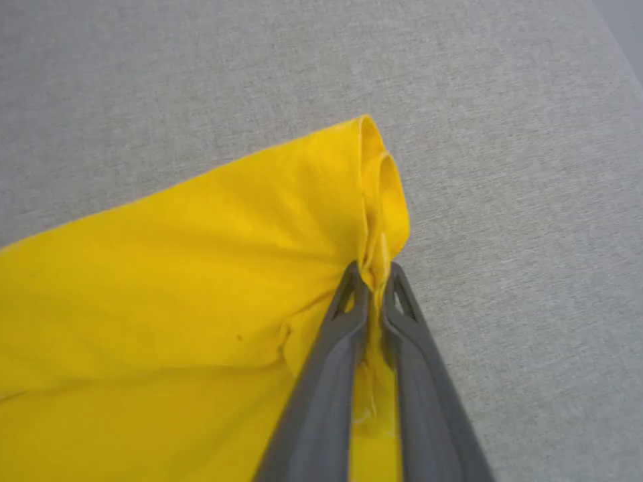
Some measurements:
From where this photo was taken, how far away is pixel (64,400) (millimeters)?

Close to 148 millimeters.

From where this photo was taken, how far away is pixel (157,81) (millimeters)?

Close to 176 millimeters.

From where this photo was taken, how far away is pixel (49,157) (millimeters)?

Close to 167 millimeters.

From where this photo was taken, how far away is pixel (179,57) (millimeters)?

Close to 180 millimeters.

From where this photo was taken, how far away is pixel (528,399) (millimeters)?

Close to 141 millimeters.

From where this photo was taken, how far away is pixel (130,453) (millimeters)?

Close to 142 millimeters.

